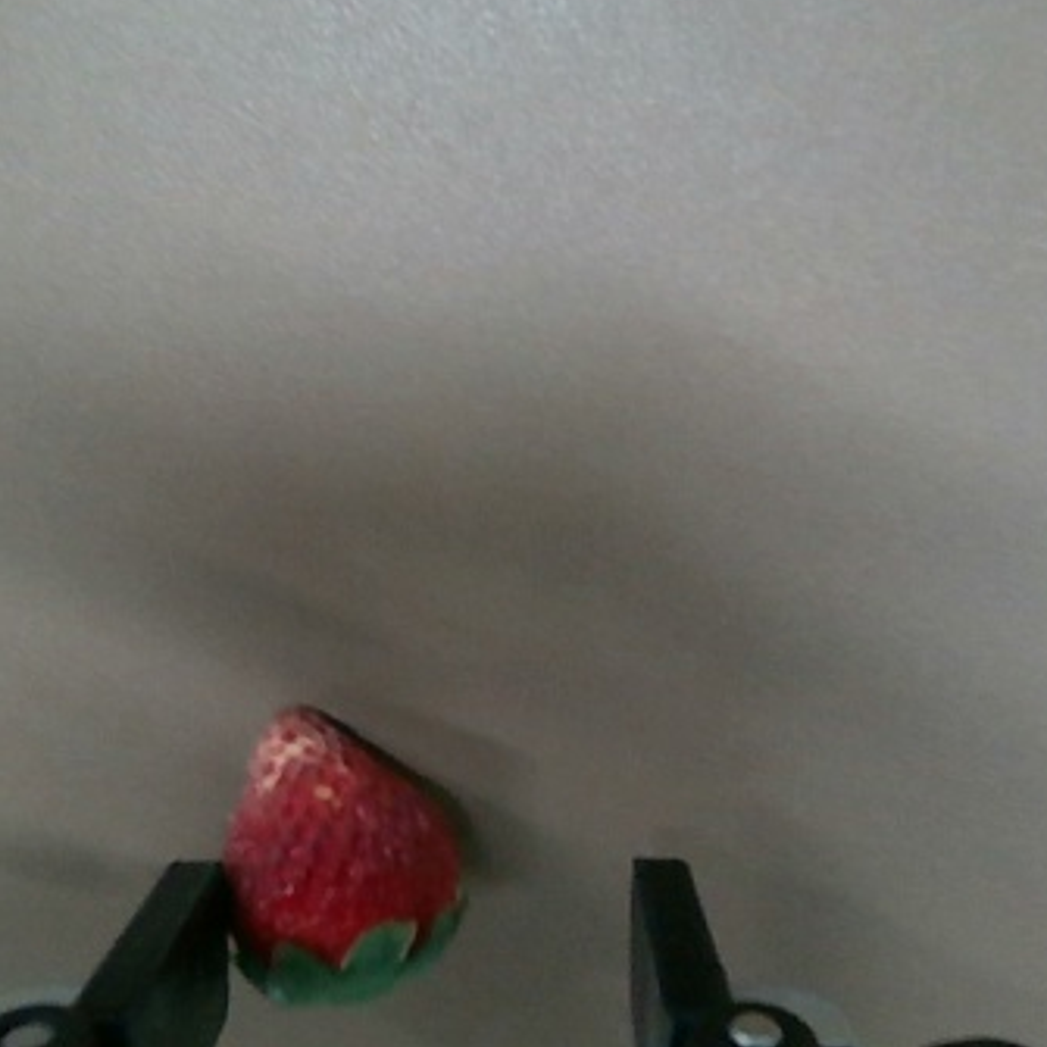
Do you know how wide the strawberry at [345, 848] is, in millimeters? ~30 mm
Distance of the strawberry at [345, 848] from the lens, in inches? ~5.9 in
